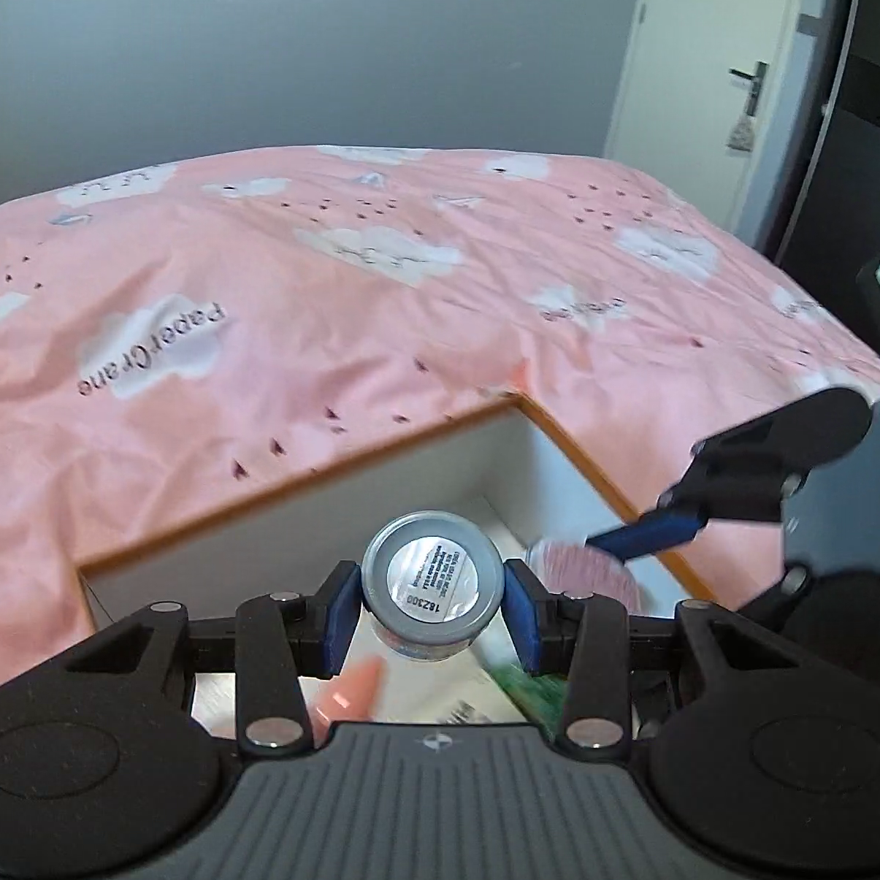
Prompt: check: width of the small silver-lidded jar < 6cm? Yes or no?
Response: Yes

